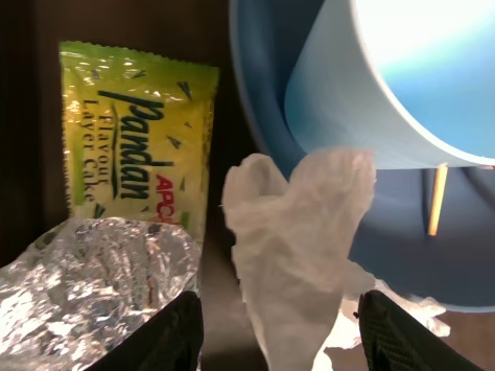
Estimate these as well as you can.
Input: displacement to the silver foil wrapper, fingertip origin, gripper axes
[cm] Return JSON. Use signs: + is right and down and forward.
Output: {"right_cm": -8.2, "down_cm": 2.1, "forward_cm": 1.3}
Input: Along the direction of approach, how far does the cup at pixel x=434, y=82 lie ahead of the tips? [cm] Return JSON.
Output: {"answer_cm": 7.2}
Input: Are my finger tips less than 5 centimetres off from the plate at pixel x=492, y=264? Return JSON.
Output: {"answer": false}
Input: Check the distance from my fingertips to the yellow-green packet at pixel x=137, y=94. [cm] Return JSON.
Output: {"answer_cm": 9.4}
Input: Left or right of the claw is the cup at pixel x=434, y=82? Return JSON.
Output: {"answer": "right"}
